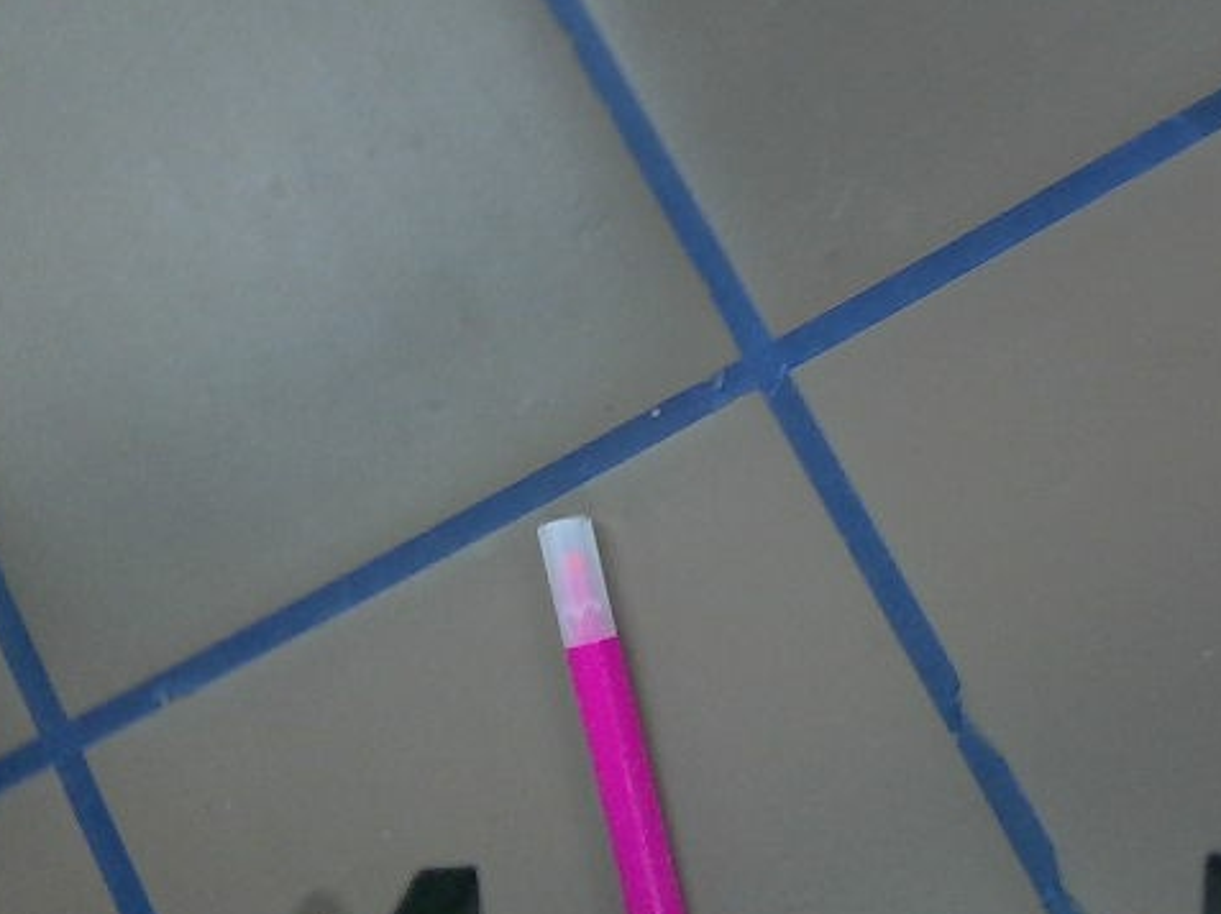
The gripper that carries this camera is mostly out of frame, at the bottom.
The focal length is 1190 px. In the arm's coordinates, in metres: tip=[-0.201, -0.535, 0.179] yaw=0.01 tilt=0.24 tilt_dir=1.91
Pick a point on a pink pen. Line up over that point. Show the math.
Pink pen: at (625, 782)
Where the gripper would land: (844, 741)
Gap right in the image ~ -0.061 m
Gap up in the image ~ -0.010 m
Image right, in the arm's axes = (cos(yaw), sin(yaw)) = (cos(0.01), sin(0.01)) = (1.000, 0.010)
Image up, in the arm's axes = (-sin(yaw), cos(yaw)) = (-0.010, 1.000)
Move = gap right * image right + gap up * image up = -0.061 * (1.000, 0.010) + (-0.010) * (-0.010, 1.000) = (-0.061, -0.011) m
Target = tip + move = (-0.201, -0.535) + (-0.061, -0.011) = (-0.262, -0.546) m
Distance to move = sqrt((-0.061)**2 + (-0.011)**2) = 0.062 m
Lined up to begin with (within 0.02 m)? 0.062 >= 0.02, so no
